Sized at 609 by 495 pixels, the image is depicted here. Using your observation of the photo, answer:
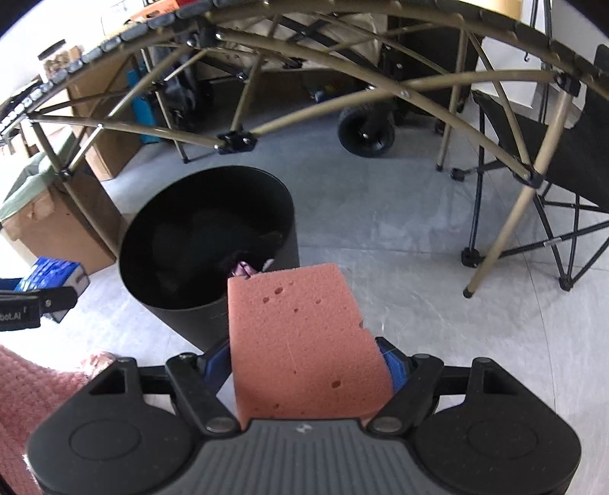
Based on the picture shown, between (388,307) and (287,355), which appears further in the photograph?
(388,307)

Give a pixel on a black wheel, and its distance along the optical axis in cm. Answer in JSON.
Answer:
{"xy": [365, 130], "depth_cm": 68.9}

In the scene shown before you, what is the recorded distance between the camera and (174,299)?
39.2 centimetres

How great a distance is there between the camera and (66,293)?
6.30 inches

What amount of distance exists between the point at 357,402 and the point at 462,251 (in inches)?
22.60

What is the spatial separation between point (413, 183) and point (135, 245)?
26.57 inches

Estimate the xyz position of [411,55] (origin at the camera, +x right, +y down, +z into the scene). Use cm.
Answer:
(23.4, -48.5, 45.2)

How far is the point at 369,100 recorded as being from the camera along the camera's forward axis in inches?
10.04

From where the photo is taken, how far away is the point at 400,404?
64 mm

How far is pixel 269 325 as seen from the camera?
0.415 ft

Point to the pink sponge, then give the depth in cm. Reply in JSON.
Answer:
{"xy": [301, 339], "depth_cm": 12.1}

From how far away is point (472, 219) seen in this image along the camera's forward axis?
625 mm

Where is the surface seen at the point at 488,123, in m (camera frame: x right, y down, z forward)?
(0.796, -0.659, 0.915)

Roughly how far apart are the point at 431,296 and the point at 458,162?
0.52 m

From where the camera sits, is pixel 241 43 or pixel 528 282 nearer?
pixel 241 43

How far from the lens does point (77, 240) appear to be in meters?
0.52

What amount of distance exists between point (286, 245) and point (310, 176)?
0.54m

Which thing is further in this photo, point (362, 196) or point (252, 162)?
point (252, 162)

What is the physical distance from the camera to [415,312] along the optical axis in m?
0.51
